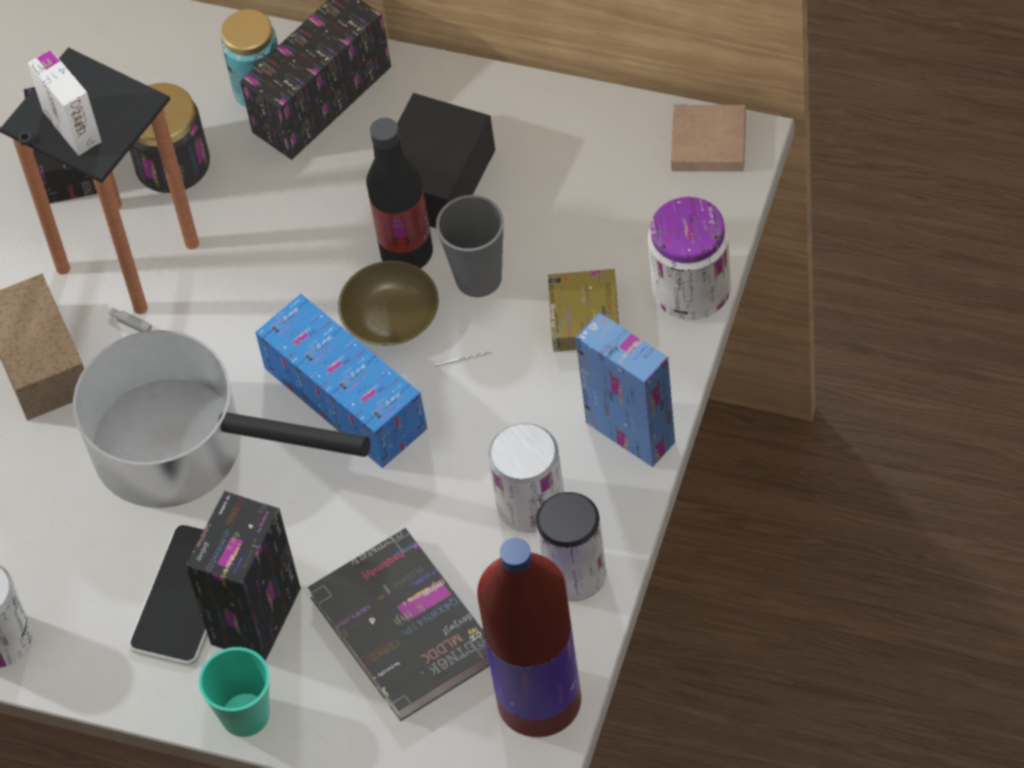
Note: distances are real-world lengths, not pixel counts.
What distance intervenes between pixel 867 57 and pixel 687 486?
28.40 inches

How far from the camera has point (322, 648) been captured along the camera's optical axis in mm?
3848

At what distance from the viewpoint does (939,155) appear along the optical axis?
4.93 metres

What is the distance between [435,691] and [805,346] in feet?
3.20

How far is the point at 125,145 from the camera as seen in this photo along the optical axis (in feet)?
12.72

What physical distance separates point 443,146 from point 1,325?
529mm

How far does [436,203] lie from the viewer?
407.5cm

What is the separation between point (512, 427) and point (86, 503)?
48.4 cm

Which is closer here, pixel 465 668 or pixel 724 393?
pixel 465 668

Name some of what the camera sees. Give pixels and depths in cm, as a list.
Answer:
- box (244, 574): 370.5 cm
- phone (172, 606): 388.0 cm

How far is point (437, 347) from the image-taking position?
4.04 meters

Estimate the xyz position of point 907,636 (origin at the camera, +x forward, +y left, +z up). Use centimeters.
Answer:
(455.0, -49.1, -31.3)

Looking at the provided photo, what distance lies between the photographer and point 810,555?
462.2cm

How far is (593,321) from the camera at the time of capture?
12.572 ft

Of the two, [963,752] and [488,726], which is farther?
[963,752]

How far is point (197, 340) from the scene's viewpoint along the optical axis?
395.3 cm

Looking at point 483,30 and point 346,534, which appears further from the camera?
point 483,30

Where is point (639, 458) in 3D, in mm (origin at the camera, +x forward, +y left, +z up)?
(3938, -137, -80)
